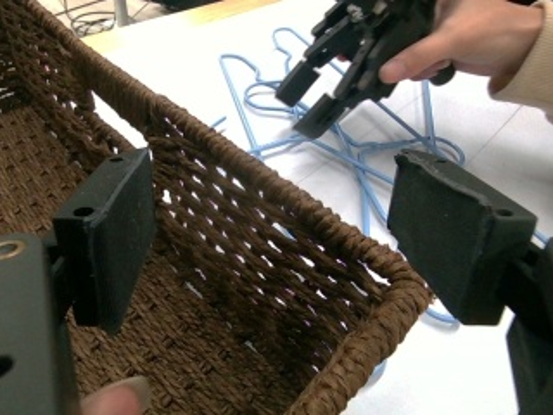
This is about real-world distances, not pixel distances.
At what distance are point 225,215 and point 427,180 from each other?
0.331 ft

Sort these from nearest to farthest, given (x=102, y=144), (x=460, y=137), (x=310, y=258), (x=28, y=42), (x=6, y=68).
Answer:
(x=310, y=258)
(x=102, y=144)
(x=28, y=42)
(x=6, y=68)
(x=460, y=137)

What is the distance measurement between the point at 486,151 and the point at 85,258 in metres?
0.412

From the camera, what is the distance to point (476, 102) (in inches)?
18.15

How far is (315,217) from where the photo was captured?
13.5 cm

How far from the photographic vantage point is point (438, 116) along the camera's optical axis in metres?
0.428

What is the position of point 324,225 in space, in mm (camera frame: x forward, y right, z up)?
(135, 17, -6)

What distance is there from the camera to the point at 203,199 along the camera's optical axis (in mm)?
185

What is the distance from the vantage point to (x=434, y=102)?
449 millimetres

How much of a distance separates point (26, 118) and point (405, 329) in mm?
356

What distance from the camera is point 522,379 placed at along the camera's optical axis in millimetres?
74

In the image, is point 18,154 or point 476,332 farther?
point 18,154

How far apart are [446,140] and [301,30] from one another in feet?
0.930

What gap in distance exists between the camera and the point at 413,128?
405 mm

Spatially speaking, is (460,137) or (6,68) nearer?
(6,68)

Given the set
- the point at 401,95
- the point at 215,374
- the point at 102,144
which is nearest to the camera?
the point at 215,374

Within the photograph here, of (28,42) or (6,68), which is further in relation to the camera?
(6,68)

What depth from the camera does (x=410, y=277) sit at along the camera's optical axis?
0.117 m

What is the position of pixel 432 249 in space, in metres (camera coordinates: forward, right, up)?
(0.096, 0.039, -0.011)

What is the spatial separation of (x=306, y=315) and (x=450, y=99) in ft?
1.296

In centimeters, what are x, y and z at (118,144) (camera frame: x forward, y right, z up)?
(23.3, -10.2, 4.1)

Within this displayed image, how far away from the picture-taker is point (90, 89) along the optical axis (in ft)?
0.735

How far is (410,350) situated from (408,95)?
1.050ft
